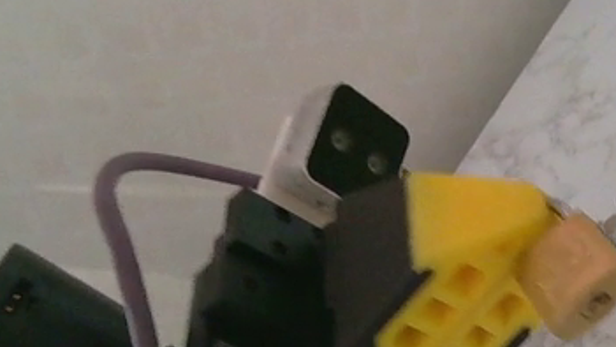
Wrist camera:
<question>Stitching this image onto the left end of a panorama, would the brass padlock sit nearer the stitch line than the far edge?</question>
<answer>Yes</answer>
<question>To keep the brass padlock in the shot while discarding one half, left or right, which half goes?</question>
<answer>Left</answer>
